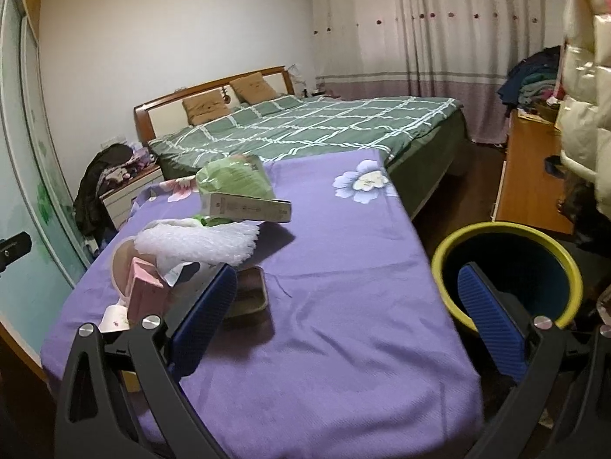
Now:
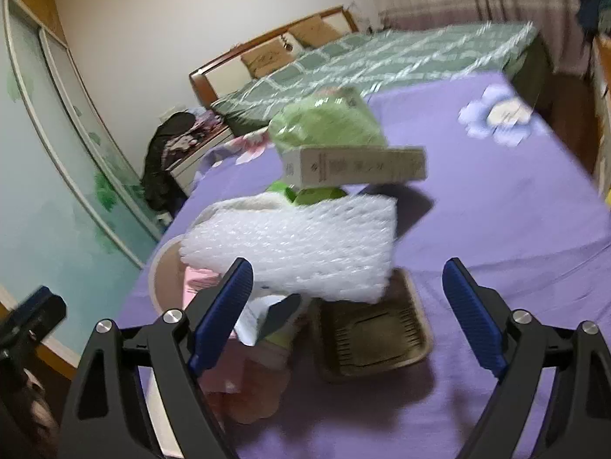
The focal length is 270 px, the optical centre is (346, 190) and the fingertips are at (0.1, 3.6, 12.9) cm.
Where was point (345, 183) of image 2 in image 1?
[234, 216]
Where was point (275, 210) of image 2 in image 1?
[192, 227]
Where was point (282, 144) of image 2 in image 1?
[203, 190]
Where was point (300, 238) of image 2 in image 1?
[203, 238]
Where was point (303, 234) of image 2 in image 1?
[206, 237]
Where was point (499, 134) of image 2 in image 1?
[357, 195]
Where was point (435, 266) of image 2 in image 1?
[284, 272]
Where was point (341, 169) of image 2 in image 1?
[234, 208]
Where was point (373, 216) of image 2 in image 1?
[243, 232]
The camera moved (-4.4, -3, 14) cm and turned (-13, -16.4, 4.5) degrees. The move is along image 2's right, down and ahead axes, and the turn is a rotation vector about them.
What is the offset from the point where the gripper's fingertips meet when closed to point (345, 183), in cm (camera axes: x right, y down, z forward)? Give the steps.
Same point in image 1: (234, 216)
Lens distortion: too large to triangulate
Estimated depth ≈ 21.0 cm
Right of the camera = (x − centre x) × depth / focal length = (345 − 346) × 21.0 / 270 = -0.1 cm
Down from the camera = (y − centre y) × depth / focal length = (183 − 190) × 21.0 / 270 = -0.5 cm
From the fingertips = (right, down, depth) − fingertips = (-0.1, -0.5, 21.0) − (0.1, 3.6, 12.9) = (-0.2, -4.1, 8.1) cm
Would the fingertips close on that exact spot? no
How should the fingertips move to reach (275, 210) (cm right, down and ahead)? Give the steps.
Same point in image 1: (192, 227)
Lens distortion: too large to triangulate
Estimated depth ≈ 19.9 cm
Right of the camera ≈ -5.4 cm
Down from the camera ≈ 1.5 cm
From the fingertips = (right, down, depth) − fingertips = (-5.4, 1.5, 19.9) − (0.1, 3.6, 12.9) = (-5.5, -2.1, 7.0) cm
Would the fingertips close on that exact spot? no
